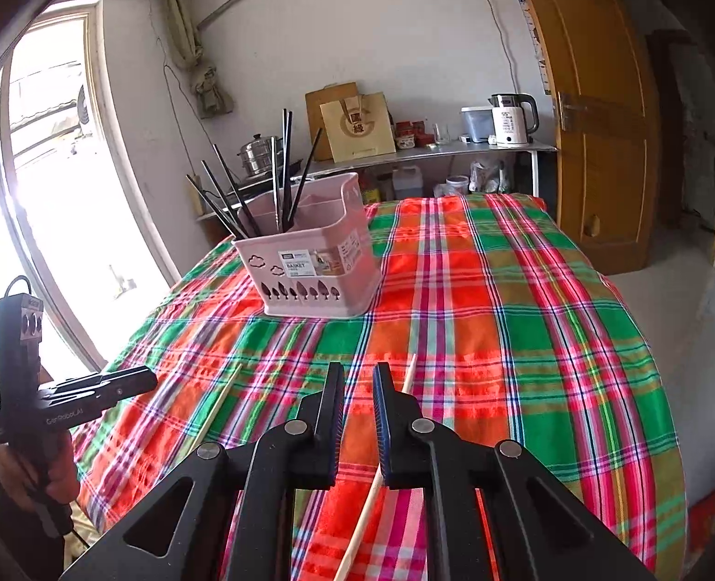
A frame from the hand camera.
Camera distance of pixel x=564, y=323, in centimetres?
22.3 centimetres
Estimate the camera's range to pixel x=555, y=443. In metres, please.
0.142 metres
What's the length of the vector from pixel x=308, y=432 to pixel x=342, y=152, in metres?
1.418 metres
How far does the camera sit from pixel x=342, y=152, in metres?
1.289 metres
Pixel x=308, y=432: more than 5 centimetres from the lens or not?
yes
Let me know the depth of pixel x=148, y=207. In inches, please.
43.6 inches
